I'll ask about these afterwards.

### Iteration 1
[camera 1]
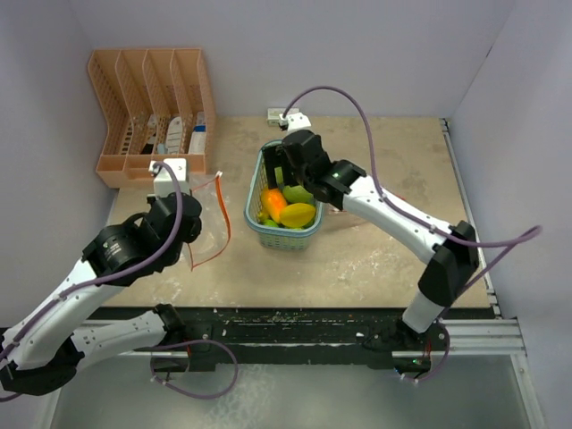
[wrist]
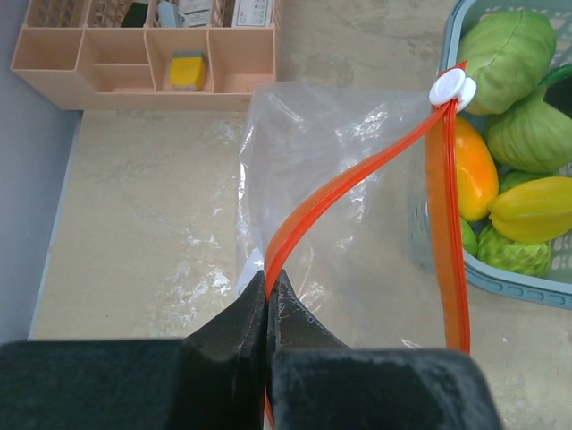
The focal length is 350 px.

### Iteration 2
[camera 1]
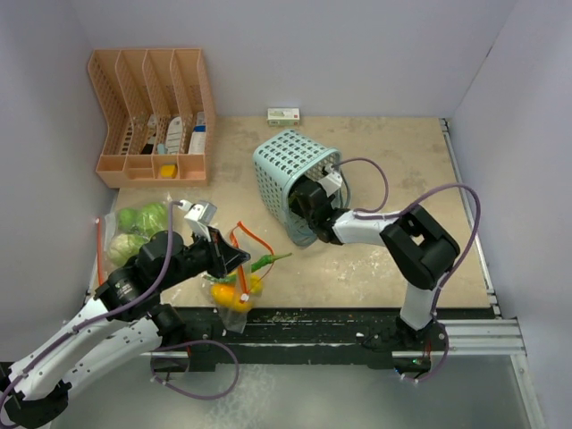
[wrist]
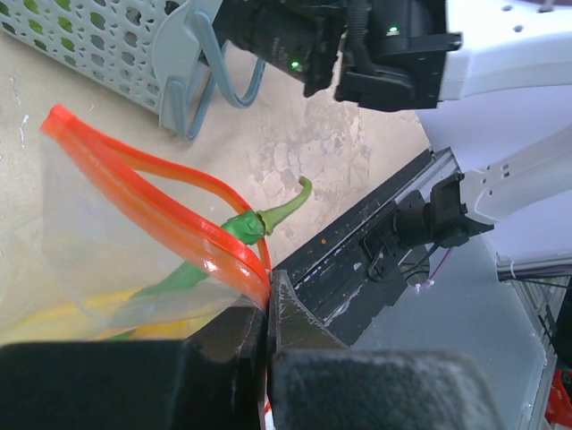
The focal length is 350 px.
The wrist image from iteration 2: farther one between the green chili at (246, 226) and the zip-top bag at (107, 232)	The zip-top bag
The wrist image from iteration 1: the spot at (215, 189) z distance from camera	47 cm
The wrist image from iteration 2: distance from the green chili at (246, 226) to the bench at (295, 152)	30 cm
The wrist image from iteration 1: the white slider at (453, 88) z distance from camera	13 cm
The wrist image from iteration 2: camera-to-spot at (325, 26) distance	23 cm
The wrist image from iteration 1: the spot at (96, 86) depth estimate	47 cm
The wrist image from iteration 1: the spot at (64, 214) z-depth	47 cm
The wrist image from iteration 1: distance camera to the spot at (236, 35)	43 cm
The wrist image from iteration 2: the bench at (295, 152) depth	48 cm
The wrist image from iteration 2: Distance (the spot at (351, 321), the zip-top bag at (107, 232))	32 cm
